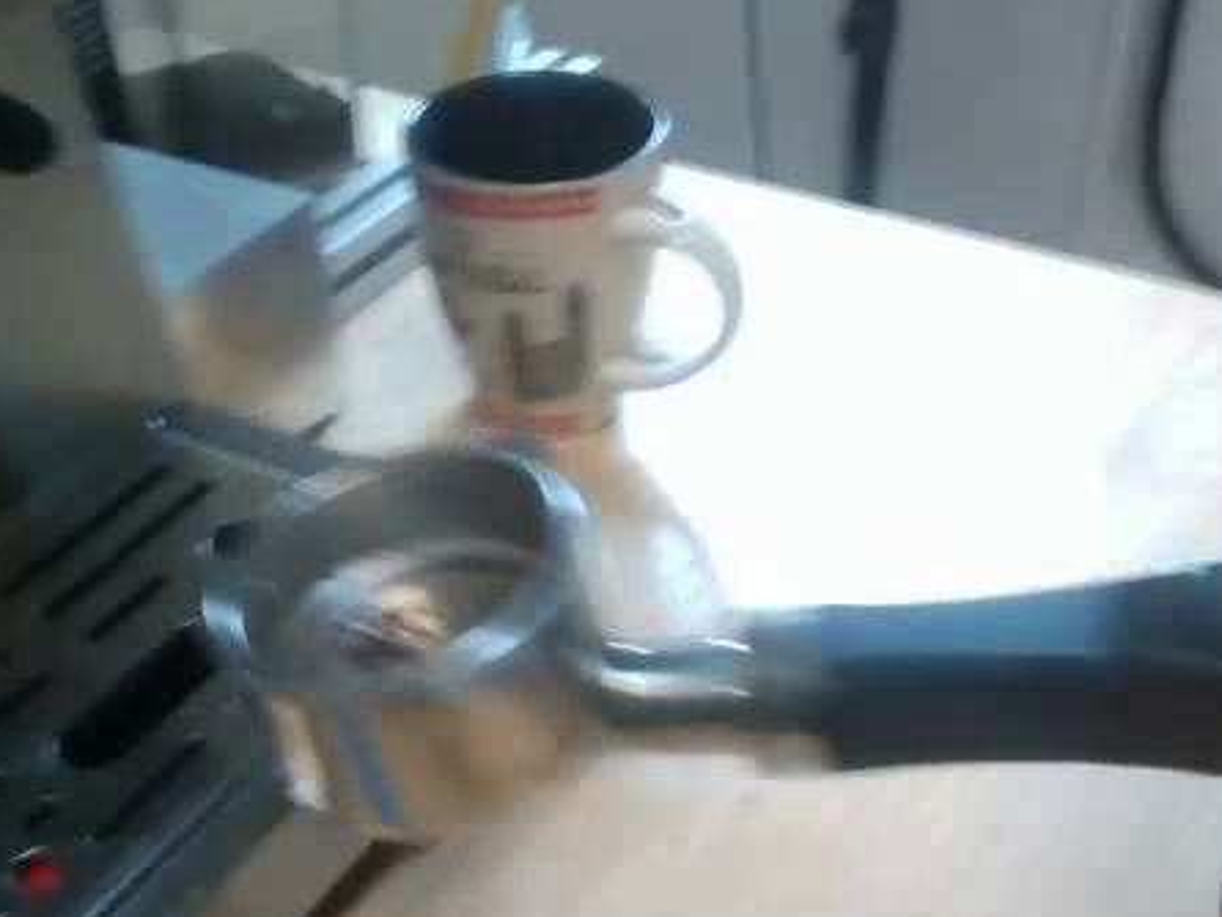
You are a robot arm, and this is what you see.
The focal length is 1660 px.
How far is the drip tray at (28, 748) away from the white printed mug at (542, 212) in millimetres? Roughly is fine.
About 212 mm, straight-line.
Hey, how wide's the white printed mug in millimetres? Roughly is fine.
I'd estimate 79 mm.
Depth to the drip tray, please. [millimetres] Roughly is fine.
Looks like 377 mm.
